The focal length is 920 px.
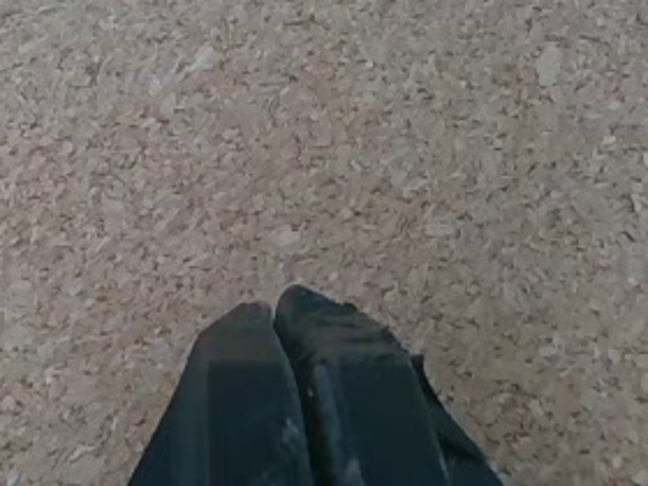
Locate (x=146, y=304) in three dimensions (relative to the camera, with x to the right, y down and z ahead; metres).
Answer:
(-0.022, 0.008, 0.112)

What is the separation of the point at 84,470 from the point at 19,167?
0.158 feet

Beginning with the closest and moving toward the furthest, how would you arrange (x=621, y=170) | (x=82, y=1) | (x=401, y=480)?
(x=401, y=480), (x=621, y=170), (x=82, y=1)

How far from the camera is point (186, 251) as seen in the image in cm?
11.7

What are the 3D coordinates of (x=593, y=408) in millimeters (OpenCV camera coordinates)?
(29, 18, 103)

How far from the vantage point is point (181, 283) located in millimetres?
113

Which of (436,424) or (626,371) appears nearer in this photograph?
(436,424)

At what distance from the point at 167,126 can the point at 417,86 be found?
0.118 ft

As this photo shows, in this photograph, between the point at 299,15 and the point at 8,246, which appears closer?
the point at 8,246

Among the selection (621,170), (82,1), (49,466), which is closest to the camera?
(49,466)

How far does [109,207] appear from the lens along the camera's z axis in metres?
0.12

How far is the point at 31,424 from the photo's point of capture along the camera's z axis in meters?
0.10

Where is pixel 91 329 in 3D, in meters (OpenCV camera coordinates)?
(-0.029, 0.011, 0.110)

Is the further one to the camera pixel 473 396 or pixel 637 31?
pixel 637 31

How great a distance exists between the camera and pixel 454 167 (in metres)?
0.12

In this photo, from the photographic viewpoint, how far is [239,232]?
118mm

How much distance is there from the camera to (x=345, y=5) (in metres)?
0.14

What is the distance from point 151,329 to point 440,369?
0.03 meters

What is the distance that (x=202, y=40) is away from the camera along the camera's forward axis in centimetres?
14.0

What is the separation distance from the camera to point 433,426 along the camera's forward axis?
0.247ft

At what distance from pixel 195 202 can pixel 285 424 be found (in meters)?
0.06

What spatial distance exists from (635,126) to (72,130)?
78mm

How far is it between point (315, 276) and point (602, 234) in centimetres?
3.6
